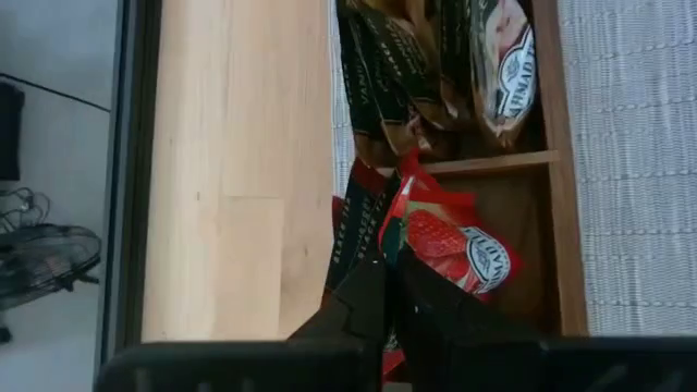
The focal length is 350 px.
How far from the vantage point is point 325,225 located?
7.89 inches

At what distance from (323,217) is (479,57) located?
115mm

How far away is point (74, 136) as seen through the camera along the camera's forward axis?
156.1cm

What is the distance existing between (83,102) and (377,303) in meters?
1.942

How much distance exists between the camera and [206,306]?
228mm

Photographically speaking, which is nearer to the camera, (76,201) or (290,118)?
(290,118)

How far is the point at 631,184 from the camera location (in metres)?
0.150

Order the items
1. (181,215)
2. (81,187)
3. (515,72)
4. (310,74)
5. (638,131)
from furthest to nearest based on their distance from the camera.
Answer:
(81,187) > (181,215) > (310,74) > (638,131) > (515,72)

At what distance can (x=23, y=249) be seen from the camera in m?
1.440

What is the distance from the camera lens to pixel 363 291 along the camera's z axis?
7.6 cm

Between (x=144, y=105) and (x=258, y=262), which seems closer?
(x=258, y=262)

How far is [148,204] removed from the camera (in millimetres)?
247

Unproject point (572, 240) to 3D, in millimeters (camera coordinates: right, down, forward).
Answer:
(76, 14, 121)

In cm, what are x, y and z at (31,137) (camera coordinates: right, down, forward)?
(-153.2, -29.6, 166.9)

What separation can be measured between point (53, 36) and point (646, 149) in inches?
86.87

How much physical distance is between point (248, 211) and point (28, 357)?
2.174 metres

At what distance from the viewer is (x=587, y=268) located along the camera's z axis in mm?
154
